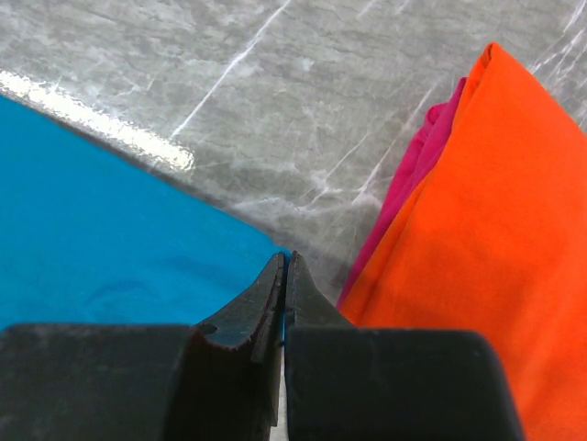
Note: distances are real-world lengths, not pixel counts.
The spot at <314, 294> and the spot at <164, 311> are 16.4 centimeters apart.
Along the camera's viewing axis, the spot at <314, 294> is 10.0 centimeters out.
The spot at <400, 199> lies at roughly 22.9 centimeters from the camera.
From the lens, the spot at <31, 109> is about 22.0 centimeters away.
